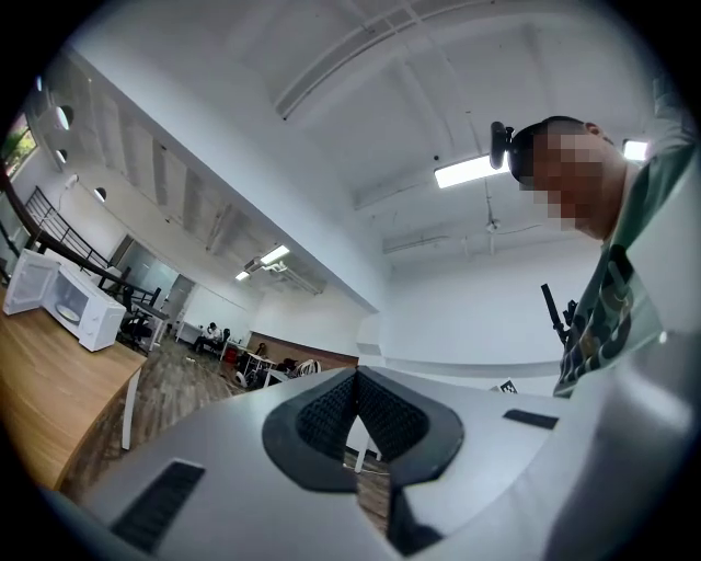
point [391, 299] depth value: 108.3 inches.
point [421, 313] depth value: 91.9 inches.
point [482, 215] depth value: 74.9 inches.
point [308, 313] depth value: 162.8 inches.
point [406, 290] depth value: 104.6 inches.
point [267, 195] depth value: 51.1 inches.
